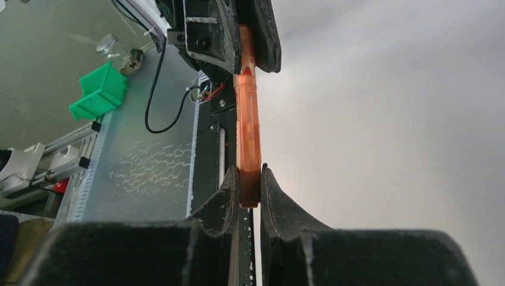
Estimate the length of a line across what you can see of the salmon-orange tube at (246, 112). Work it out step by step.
True span ≈ 9.7 cm
Opposite edges: (243, 25), (250, 206)
Span in the image = √((250 − 243)² + (206 − 25)²) = 181 px
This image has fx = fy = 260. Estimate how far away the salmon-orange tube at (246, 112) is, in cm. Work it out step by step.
Distance = focal length × true span / span in the image = 260 × 9.7 / 181 = 13.9 cm
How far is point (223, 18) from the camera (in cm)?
13.0
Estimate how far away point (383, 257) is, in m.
0.03
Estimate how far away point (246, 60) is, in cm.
13.6
